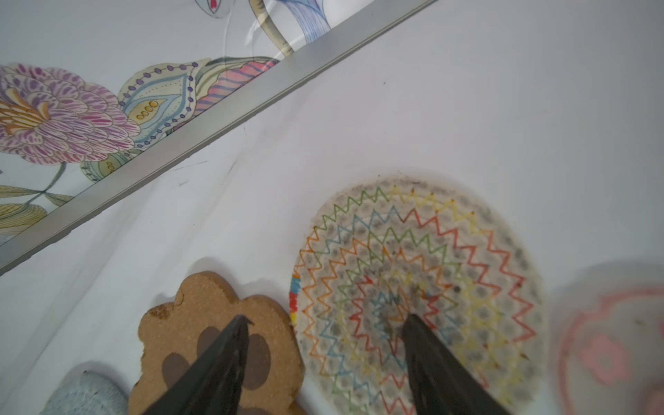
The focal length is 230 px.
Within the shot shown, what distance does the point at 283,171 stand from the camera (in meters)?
0.129

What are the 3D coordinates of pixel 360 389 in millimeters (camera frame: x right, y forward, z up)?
(16, 101, -78)

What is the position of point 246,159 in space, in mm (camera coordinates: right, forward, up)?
(-46, 138, 21)

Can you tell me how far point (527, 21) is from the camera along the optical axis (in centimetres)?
10.0

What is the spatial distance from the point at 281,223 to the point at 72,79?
15.0cm

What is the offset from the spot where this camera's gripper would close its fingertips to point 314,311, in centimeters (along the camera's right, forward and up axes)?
(-0.4, 1.8, -0.2)

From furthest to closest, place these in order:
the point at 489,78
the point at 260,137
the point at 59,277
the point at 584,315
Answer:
the point at 59,277, the point at 260,137, the point at 489,78, the point at 584,315

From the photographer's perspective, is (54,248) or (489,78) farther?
(54,248)

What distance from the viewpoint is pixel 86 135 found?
0.172 meters

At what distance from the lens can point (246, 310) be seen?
12.1 centimetres

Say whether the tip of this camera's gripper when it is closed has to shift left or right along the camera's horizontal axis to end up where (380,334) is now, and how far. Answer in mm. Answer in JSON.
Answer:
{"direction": "right", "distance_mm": 25}

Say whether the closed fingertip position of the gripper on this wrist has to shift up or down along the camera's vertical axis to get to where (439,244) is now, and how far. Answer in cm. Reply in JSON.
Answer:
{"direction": "up", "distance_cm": 3.2}

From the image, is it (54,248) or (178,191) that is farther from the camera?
(54,248)

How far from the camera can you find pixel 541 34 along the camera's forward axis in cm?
9.8

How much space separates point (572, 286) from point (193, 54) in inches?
8.70

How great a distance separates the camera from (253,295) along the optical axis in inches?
4.93

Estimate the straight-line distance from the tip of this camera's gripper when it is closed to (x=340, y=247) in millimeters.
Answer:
34

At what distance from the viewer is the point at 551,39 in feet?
0.318

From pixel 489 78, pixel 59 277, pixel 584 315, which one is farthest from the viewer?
pixel 59 277

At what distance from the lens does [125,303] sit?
15.5cm

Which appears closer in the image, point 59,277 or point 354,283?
point 354,283

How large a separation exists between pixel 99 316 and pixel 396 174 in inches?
8.50

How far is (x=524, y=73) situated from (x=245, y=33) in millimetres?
153

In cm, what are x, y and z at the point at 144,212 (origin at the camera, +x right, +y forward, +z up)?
(-12.3, 15.9, -1.1)

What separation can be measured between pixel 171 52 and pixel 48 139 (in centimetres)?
11.4

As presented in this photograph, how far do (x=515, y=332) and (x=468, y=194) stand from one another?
5.1cm

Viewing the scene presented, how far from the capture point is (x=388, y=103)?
0.115m
